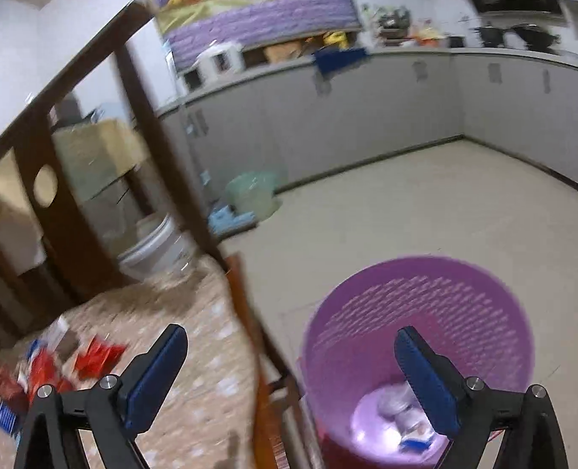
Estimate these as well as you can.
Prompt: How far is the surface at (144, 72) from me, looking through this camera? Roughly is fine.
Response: About 56 inches.

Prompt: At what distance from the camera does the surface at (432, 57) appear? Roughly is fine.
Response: About 51 inches.

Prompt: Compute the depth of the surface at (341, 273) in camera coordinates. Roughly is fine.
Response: About 34 inches.

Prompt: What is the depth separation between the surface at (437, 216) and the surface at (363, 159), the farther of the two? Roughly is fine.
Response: About 24 inches.

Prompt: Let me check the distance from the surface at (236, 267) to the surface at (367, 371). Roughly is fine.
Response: About 9 inches.

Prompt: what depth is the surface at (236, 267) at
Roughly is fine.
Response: About 13 inches.

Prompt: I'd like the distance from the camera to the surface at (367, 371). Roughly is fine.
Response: About 12 inches.

